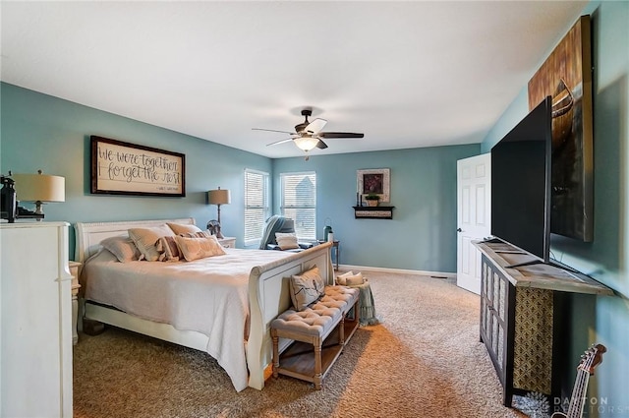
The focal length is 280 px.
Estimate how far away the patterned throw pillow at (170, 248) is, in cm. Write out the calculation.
Edge pixels: (157, 249), (179, 249)
True size ≈ 24.2 cm
Apparent size = 179 − 157 = 22 px
Depth = focal length × true size / apparent size = 280 × 24.2 / 22 = 308.0 cm
